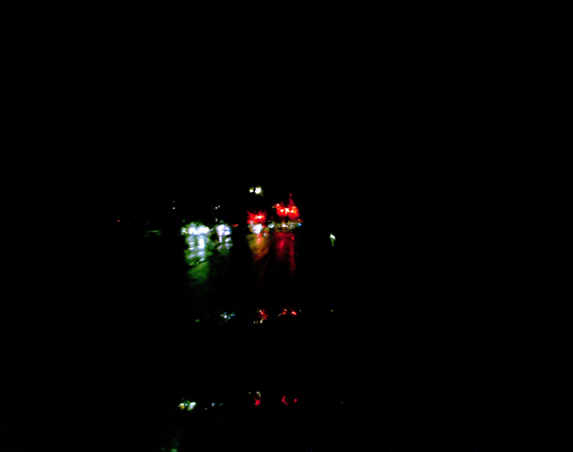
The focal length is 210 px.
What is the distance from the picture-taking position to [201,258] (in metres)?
10.2

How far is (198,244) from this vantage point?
55.5ft

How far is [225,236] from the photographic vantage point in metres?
28.7

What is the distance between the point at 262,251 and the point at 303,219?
56703 millimetres

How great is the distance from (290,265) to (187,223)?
49.7 metres

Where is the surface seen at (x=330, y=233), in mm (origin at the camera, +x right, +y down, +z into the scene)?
(2619, 590, 14183)

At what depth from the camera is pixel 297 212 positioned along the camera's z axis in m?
69.2

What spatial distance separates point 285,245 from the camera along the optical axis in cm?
1641

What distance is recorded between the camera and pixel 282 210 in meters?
69.0

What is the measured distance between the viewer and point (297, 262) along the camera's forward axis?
349 inches

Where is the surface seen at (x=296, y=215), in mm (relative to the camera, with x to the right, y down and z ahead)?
(2037, -2972, 69378)

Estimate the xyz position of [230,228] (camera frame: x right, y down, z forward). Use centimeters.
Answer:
(-804, 50, 2887)

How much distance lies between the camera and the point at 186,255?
11.4m

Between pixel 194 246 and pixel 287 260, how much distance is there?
385 inches

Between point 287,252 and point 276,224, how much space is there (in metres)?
66.5

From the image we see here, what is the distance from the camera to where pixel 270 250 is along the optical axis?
13.2 meters
